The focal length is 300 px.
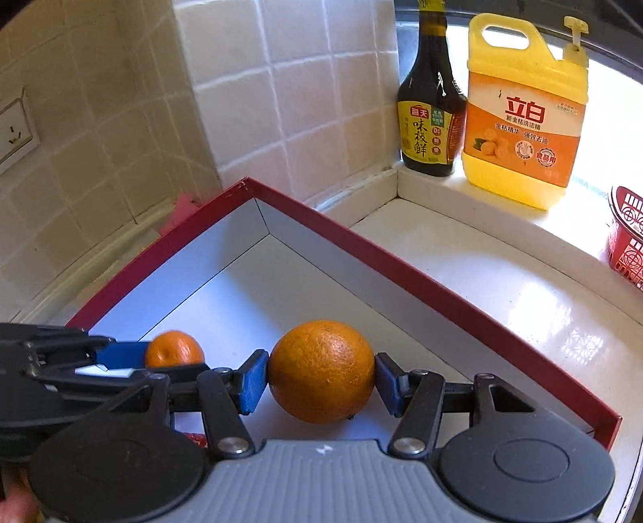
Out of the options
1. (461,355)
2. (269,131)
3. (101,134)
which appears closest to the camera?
(461,355)

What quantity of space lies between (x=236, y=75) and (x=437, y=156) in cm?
25.5

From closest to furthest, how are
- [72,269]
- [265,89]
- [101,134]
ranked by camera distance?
[265,89]
[101,134]
[72,269]

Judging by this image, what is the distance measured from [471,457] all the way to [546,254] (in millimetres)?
334

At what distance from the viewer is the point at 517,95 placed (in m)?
0.216

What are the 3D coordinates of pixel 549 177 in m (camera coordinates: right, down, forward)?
(0.254, -0.119, 0.250)

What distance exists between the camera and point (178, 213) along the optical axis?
13.58 inches

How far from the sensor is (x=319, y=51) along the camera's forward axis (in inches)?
8.89

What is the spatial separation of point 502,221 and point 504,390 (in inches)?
11.85

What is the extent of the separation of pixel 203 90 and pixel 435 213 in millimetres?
312

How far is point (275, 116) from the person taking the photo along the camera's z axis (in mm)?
239

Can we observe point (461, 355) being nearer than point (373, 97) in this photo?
Yes

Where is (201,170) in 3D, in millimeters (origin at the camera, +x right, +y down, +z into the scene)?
(-116, -107, 255)

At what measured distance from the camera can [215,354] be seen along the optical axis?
211 mm

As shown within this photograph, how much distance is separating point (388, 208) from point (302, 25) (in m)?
0.257

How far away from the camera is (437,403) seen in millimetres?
74

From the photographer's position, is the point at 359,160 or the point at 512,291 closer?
the point at 512,291

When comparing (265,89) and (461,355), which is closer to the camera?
(461,355)

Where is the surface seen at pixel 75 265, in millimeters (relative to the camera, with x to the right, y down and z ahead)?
(-342, -25, 310)

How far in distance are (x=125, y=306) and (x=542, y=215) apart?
447 millimetres

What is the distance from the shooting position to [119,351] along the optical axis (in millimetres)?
160

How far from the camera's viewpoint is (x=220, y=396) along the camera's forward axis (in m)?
0.077

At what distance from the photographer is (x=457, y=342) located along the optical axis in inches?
5.90
